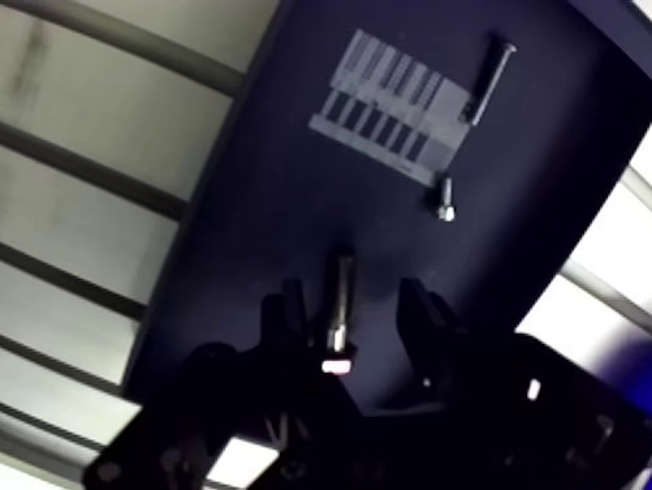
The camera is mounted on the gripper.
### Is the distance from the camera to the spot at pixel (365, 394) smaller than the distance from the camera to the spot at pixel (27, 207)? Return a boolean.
false

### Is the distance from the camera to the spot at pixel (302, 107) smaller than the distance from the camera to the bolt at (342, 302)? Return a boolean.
true

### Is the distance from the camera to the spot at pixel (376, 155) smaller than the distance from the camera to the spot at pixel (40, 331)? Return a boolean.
true

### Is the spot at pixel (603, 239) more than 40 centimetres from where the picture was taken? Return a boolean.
false

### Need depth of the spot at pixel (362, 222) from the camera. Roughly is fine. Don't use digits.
eighteen centimetres

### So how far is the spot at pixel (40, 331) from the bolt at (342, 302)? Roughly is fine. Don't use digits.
thirteen centimetres

